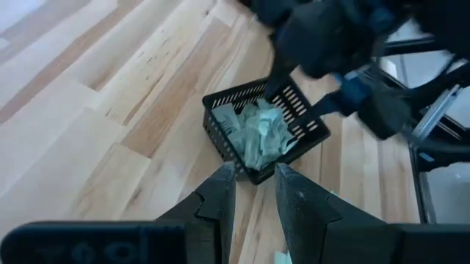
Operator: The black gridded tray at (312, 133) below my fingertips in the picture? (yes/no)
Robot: No
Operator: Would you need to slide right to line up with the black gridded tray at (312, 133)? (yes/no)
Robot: Yes
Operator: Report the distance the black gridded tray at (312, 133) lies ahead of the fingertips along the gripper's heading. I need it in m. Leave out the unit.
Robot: 0.192
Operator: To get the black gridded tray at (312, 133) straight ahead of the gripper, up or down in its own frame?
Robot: down
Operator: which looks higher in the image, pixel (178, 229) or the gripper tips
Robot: The gripper tips
